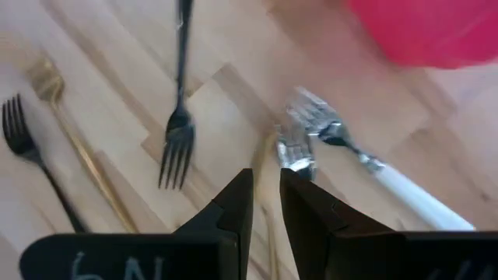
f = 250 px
Hey, is the pale handle near (421, 200) within 0.08 metres of your fingertips right now?
Answer:
Nope
What lateral correction lines the TCP up with the black fork near (178, 133)? In meters, please.
Answer:
0.068 metres to the left
Tool tip moves 0.052 metres along its heading. Still short of the black fork near (178, 133) afterwards?
Answer:
Yep
